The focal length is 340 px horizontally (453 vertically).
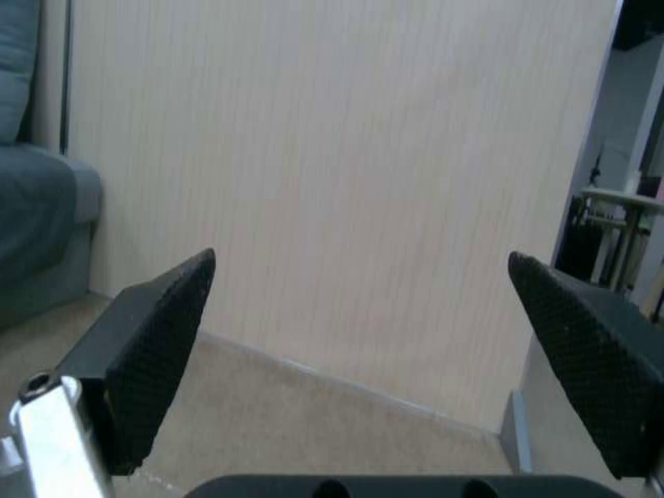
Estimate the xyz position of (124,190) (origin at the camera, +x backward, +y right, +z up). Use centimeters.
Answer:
(-97.1, -60.5, 13.0)

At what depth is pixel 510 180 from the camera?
2.746ft

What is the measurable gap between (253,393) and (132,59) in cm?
74.7

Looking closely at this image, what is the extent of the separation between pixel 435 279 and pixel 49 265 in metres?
0.986

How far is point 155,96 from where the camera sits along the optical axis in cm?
91.7

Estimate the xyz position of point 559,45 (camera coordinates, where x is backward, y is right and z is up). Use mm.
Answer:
(-773, 526, 356)

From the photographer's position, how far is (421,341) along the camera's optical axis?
934 millimetres

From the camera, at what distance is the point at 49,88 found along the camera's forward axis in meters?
0.943

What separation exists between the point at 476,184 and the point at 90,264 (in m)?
1.129

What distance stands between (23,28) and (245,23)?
577 millimetres

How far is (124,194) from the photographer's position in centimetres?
97.3

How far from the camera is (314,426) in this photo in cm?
79.4

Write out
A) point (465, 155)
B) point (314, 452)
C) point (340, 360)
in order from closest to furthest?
point (314, 452), point (465, 155), point (340, 360)

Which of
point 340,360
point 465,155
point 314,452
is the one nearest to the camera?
point 314,452

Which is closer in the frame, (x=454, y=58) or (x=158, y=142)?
(x=454, y=58)

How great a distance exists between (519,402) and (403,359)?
32.0 cm

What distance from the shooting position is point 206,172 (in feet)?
3.061

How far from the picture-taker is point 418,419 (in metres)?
0.935

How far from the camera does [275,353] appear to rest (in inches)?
39.17

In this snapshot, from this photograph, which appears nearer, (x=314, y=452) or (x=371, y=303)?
(x=314, y=452)

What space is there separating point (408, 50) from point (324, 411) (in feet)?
2.309

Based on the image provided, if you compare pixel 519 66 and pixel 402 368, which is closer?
pixel 519 66

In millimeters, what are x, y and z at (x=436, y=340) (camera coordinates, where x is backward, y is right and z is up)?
(-929, 284, -187)
